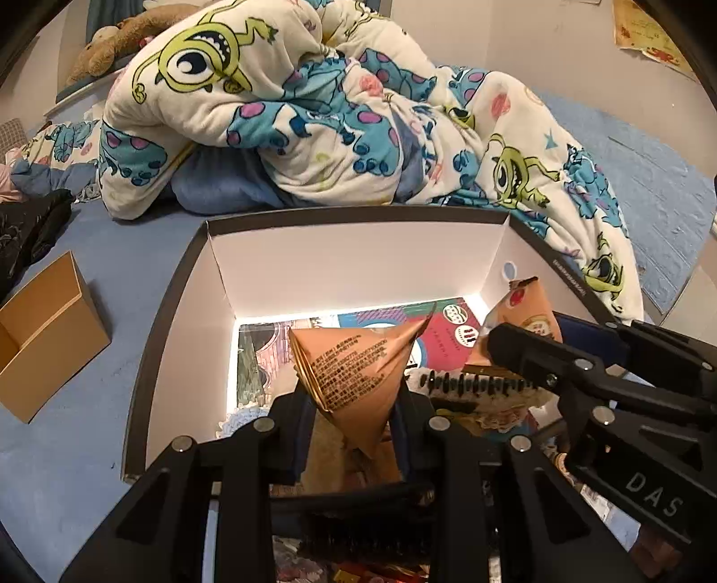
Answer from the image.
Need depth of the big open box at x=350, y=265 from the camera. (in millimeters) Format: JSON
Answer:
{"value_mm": 263}
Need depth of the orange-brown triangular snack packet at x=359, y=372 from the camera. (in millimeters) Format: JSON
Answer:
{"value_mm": 91}
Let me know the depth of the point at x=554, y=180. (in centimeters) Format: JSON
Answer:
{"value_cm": 44.6}
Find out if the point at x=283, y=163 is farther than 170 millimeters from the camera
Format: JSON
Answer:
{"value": true}
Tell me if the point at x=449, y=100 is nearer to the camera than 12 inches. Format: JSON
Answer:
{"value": false}
